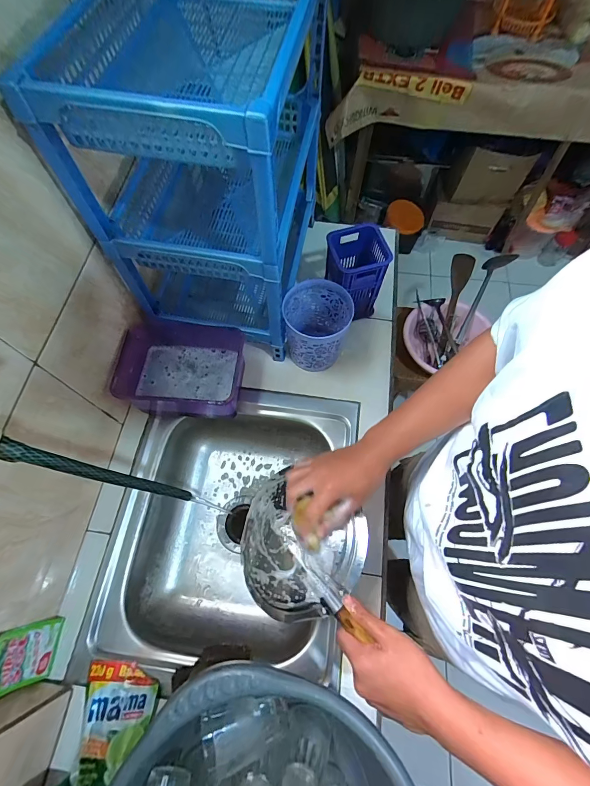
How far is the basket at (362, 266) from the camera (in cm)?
70.7
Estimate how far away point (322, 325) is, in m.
0.625
